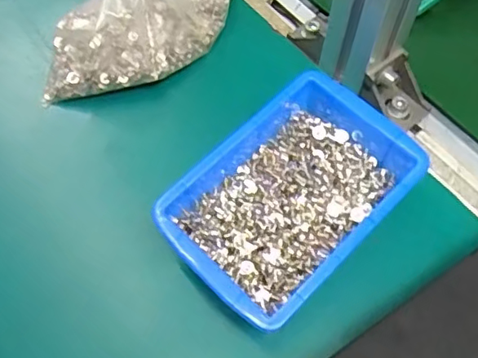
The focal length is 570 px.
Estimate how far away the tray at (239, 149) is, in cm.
35.9
